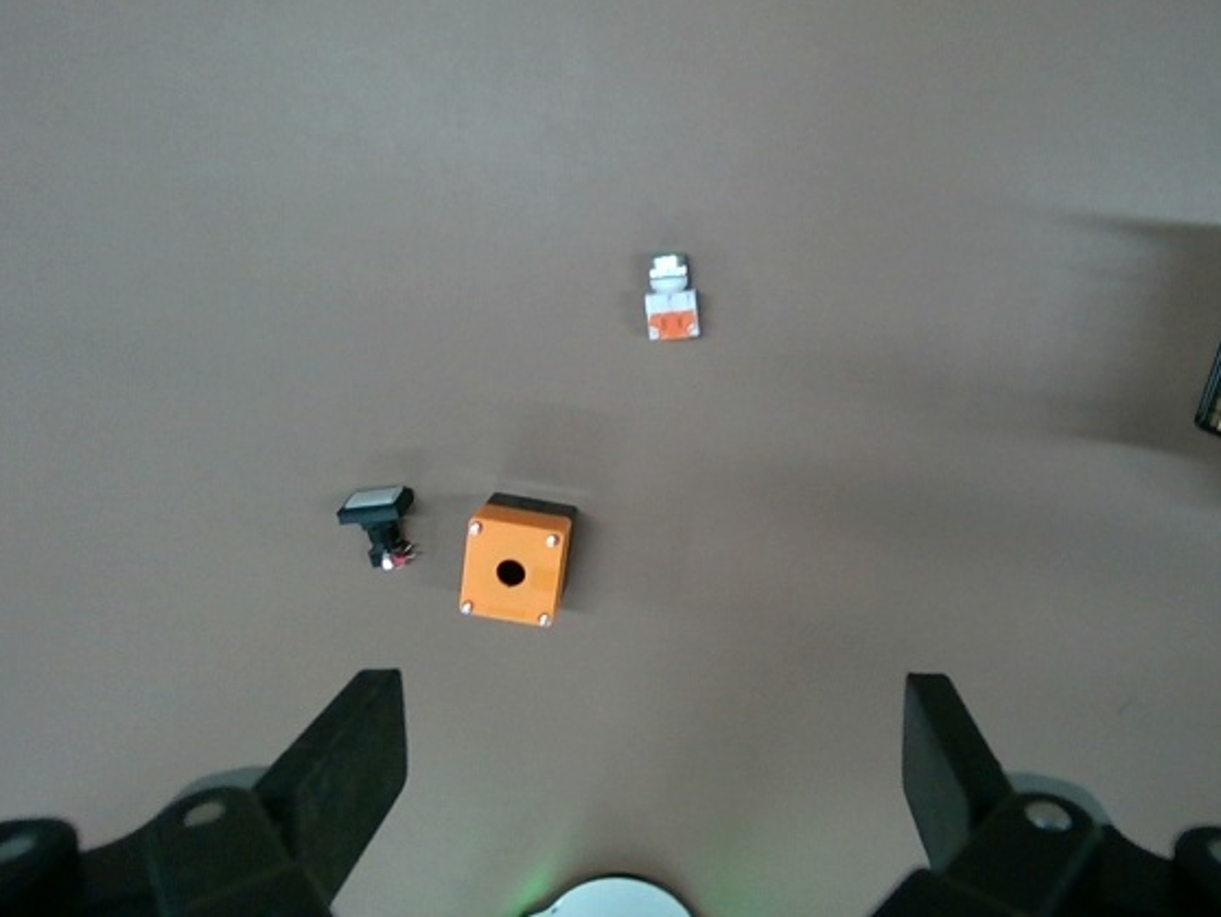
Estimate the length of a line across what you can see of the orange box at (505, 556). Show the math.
Physical size: about 7.7 cm
Edge pixels: (464, 550), (566, 567)
Size in the image = sqrt((566 - 464)^2 + (567 - 550)^2) = 103 px
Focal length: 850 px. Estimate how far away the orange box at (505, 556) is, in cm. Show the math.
Depth = focal length * physical size / size in the image = 850 * 7.7 / 103 = 63.5 cm
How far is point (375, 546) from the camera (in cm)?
67.8
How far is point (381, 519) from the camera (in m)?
0.665
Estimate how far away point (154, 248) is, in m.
0.653
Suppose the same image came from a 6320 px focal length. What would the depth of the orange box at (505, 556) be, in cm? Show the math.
Depth = focal length * physical size / size in the image = 6320 * 7.7 / 103 = 472.5 cm
